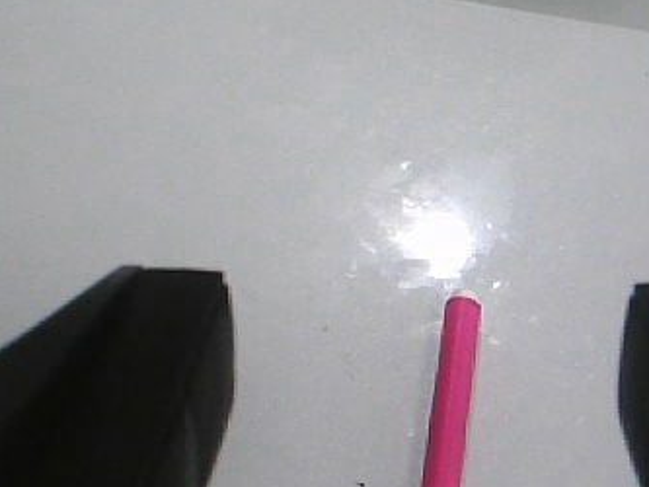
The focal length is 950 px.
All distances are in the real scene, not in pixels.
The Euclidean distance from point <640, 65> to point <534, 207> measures 4.2 inches.
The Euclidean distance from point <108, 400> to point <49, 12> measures 19.6 inches.
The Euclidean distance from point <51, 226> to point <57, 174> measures 1.2 inches.
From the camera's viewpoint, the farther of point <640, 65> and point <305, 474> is point <640, 65>.
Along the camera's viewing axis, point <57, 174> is 19.5 inches out.
